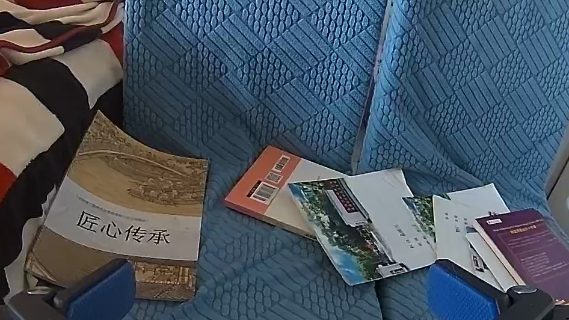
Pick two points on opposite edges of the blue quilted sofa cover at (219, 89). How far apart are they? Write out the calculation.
Real size ≈ 36.4 cm
Opposite edges: (124, 86), (366, 95)
Size in pixels = √((366 - 124)² + (95 - 86)²) = 242 px
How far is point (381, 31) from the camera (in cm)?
60.1
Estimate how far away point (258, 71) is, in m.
0.641
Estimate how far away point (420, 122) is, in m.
0.637
